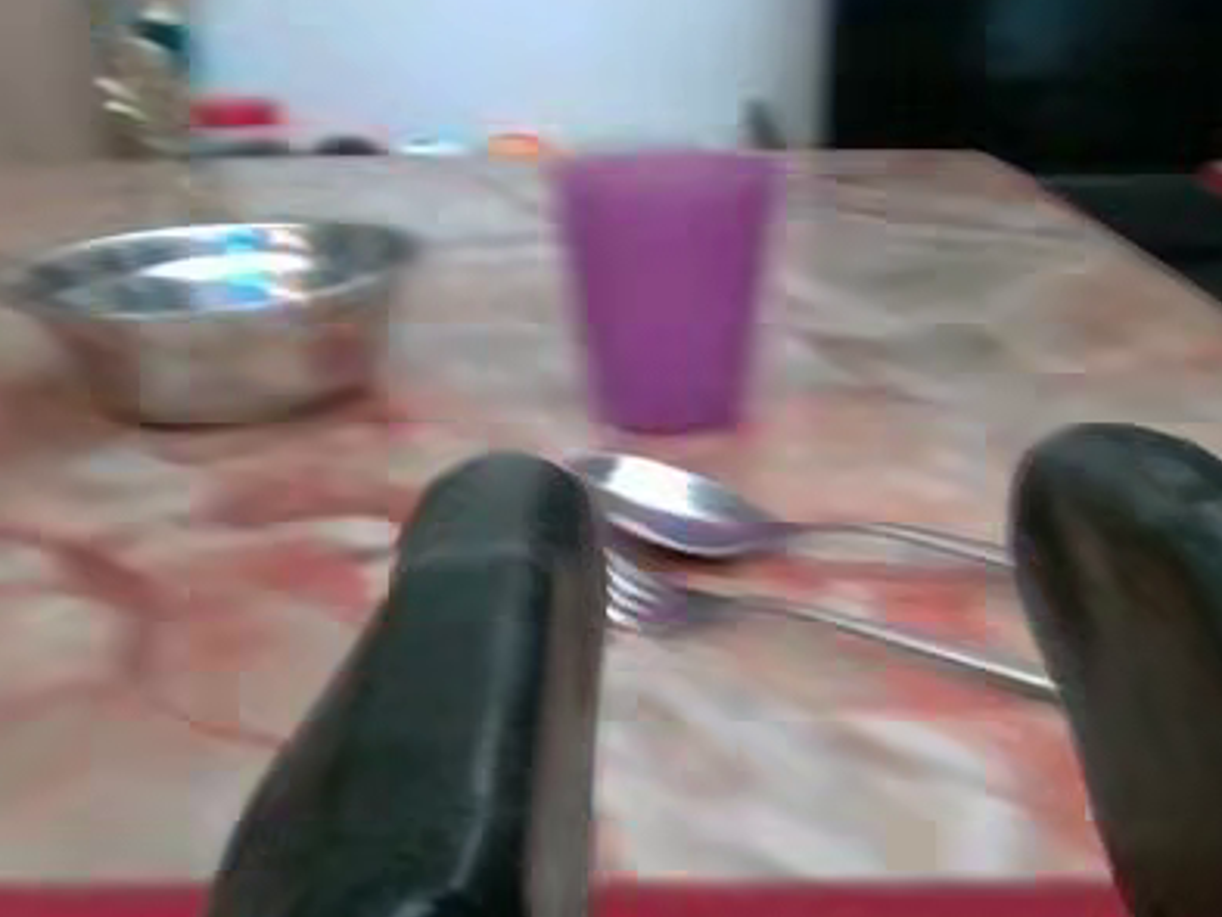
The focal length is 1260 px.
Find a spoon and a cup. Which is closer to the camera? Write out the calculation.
Spoon: pixel (670, 508), depth ≈ 32.1 cm
Cup: pixel (698, 331), depth ≈ 39.3 cm
Depths: 32.1 < 39.3
Closer: spoon
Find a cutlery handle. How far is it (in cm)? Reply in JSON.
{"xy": [897, 635], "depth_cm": 27.7}
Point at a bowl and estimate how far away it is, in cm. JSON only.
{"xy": [200, 324], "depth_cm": 40.1}
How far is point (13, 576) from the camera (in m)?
0.310
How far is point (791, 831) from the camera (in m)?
0.221
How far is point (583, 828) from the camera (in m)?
0.071
